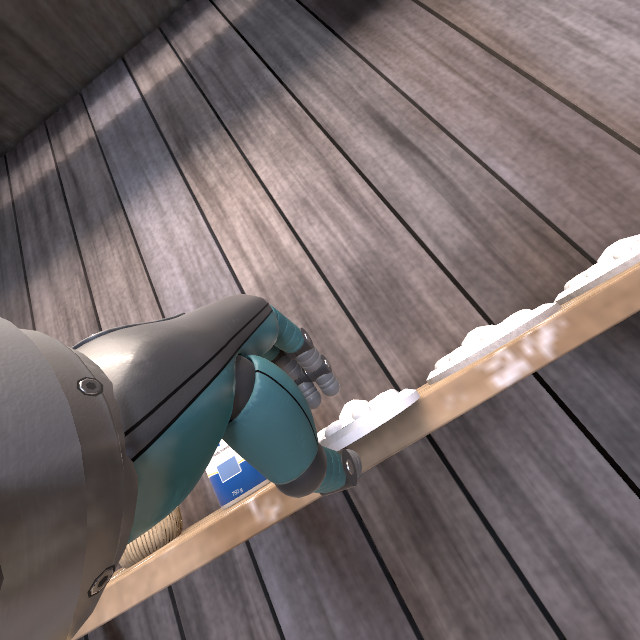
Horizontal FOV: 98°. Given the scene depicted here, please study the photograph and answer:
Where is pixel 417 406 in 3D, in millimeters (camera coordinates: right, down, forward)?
(76, 67, 214)

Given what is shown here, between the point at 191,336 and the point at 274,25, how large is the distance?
1.005 meters

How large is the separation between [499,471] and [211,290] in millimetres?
569

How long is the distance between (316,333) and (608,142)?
553 mm

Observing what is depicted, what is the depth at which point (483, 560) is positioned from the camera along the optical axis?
35.3cm

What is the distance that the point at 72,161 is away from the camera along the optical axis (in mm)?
814

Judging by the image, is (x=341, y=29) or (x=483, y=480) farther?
(x=341, y=29)

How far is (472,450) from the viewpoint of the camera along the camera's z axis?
15.11 inches

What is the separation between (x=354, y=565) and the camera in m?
0.388

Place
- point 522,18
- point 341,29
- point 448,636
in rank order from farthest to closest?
point 341,29 → point 522,18 → point 448,636

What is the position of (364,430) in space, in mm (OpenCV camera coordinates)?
(30, 75, 186)

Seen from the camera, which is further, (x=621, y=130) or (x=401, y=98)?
(x=401, y=98)

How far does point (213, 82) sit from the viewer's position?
2.383ft

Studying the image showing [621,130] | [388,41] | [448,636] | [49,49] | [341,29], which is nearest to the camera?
[448,636]

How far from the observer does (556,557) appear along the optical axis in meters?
0.335

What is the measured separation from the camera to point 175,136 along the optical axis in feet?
2.350

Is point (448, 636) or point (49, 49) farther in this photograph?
point (49, 49)

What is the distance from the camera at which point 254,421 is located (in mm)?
85

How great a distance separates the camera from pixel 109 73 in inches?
34.41

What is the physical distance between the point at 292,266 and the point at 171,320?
45.9cm

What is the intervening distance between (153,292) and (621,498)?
0.832 metres

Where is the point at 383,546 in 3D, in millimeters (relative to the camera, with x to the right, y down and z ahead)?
(89, 317, 385)

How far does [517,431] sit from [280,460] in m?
0.413
